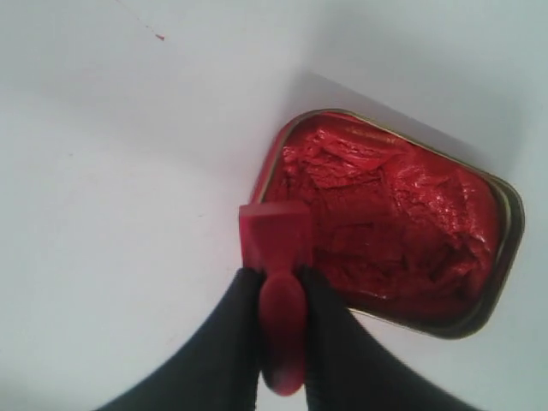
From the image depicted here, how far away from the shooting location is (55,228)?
0.184m

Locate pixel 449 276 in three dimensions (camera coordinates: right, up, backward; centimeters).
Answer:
(9.1, -4.7, -21.9)

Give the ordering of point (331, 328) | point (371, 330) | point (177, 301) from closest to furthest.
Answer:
1. point (331, 328)
2. point (177, 301)
3. point (371, 330)

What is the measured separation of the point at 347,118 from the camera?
0.195 metres

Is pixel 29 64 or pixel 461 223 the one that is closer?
pixel 29 64

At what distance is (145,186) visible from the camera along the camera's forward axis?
19.2cm

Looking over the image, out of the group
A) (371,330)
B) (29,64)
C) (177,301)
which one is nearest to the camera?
(29,64)

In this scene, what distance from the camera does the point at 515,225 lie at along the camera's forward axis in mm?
223

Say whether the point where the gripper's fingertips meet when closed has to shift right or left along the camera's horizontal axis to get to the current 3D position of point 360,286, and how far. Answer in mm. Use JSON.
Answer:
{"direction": "right", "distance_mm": 41}

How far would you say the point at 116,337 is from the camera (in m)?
0.194

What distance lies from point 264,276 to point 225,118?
0.106m

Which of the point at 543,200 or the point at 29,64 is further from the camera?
the point at 543,200

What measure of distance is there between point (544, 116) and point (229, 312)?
0.753 ft

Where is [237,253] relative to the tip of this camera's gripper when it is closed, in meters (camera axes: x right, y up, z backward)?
(-0.019, -0.001, -0.084)

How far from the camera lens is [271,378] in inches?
3.90

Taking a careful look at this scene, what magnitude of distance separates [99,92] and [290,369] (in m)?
0.143

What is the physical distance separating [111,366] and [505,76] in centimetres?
24.8

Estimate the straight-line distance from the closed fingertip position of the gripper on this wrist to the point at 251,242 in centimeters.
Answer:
1.9

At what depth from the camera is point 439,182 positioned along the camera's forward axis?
0.212 meters

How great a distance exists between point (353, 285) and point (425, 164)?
0.069 meters

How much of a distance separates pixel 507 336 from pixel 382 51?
0.574 feet

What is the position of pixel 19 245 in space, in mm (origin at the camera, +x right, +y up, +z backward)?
(-108, -25, -181)

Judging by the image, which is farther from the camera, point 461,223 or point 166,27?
point 461,223

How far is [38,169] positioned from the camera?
0.593ft

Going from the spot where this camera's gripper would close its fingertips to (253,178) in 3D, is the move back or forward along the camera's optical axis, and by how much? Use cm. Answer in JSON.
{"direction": "forward", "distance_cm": 8.3}

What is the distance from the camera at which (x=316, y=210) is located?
20.3 cm

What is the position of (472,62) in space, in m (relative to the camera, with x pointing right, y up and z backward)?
(0.106, 0.066, -0.227)
